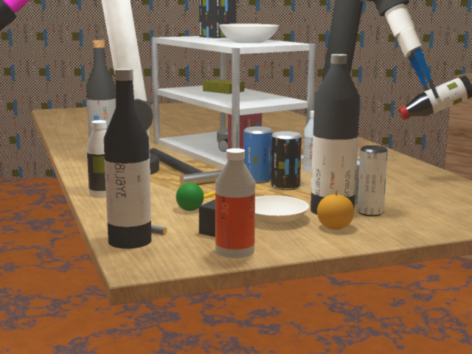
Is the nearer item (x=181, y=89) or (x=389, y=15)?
(x=389, y=15)

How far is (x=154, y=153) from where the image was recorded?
70.93 inches

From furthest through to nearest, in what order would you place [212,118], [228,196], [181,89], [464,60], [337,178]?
1. [464,60]
2. [212,118]
3. [181,89]
4. [337,178]
5. [228,196]

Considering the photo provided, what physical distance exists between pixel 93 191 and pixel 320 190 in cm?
48.5

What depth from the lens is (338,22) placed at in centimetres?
173.3

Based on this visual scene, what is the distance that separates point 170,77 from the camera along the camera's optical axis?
171.58 inches

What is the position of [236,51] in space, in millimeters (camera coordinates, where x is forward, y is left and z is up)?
(1587, -1, 286)

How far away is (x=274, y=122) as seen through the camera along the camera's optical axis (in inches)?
92.15

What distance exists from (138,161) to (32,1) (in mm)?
3416

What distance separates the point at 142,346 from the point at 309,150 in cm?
106.7

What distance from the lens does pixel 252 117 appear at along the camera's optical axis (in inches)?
67.82

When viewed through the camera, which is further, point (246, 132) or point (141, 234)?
point (246, 132)

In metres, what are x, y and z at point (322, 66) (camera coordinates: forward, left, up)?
(4.359, -0.545, 0.698)

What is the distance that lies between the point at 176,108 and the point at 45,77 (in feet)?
6.577

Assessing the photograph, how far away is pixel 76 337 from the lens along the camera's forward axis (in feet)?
7.988

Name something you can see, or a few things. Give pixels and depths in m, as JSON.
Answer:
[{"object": "bottle", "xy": [234, 208], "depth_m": 1.124}, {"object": "can", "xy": [258, 153], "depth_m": 1.571}]

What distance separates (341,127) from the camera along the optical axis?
1311 mm

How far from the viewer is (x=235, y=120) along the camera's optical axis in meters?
1.628
